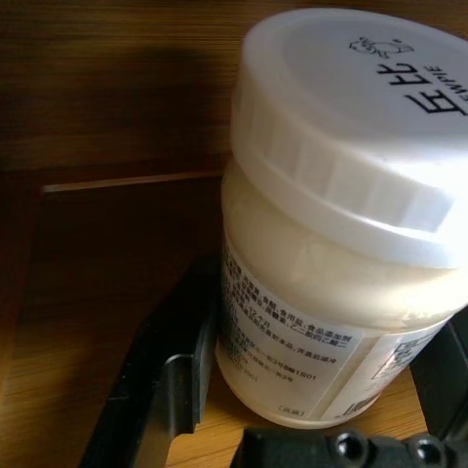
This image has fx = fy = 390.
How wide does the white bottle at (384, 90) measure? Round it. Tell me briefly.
5 centimetres or so.
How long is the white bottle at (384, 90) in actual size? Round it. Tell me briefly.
around 8 centimetres
